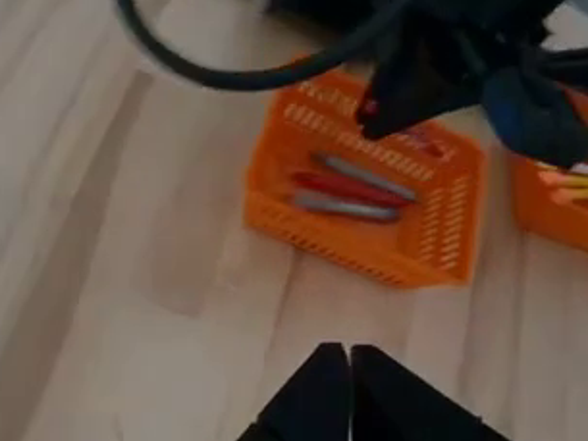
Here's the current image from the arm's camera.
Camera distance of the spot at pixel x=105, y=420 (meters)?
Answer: That's 0.327 m.
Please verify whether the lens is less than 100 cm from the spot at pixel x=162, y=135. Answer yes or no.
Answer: Yes.
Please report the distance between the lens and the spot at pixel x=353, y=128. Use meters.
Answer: It's 0.447 m away.
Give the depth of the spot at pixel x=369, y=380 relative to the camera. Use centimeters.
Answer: The spot at pixel x=369, y=380 sits about 8.8 cm away.
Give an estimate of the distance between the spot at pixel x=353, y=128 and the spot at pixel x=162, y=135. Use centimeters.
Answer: Around 13.2 cm, point to point.
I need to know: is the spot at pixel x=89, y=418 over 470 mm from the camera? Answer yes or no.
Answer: No.
